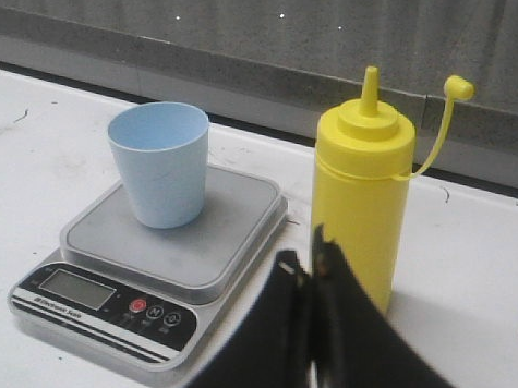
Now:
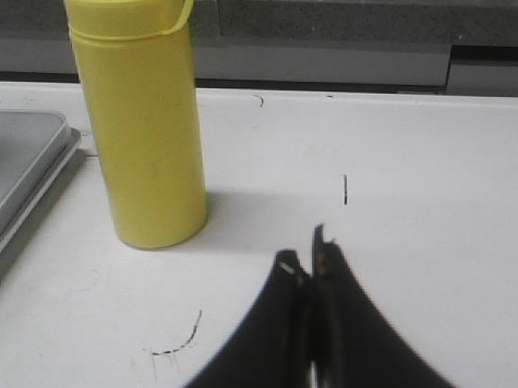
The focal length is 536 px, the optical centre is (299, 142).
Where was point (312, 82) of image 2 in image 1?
[502, 185]
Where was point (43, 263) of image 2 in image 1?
hidden
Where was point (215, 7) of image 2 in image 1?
[422, 104]
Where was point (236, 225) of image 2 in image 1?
[411, 332]
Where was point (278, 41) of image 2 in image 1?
[476, 143]
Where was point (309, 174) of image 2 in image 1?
[488, 294]
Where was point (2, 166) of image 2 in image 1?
[228, 228]
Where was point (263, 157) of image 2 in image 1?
[444, 262]
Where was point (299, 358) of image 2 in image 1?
on the gripper
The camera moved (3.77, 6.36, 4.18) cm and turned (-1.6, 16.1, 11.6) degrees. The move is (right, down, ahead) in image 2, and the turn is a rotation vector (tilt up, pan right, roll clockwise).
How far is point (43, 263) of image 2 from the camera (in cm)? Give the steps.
Same point in image 1: hidden, so can't triangulate
Depth ≈ 33.4 cm
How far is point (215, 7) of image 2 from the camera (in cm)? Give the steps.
Same point in image 1: (422, 104)
Lens distortion: small
Without the rotation = (422, 104) rotated by (1.6, -16.1, -11.6) degrees = (259, 81)
Parallax in y = 81 − 7 = 74 px
Pixels from centre = 81 − 142 = -61 px
Depth = (focal length × move down − pixels from centre × move ahead) / parallax = (536 × 6.36 − (-61) × 4.18) / 74 = (3408.96 − (-254.98)) / 74 = 3663.94 / 74 = 49.5 cm
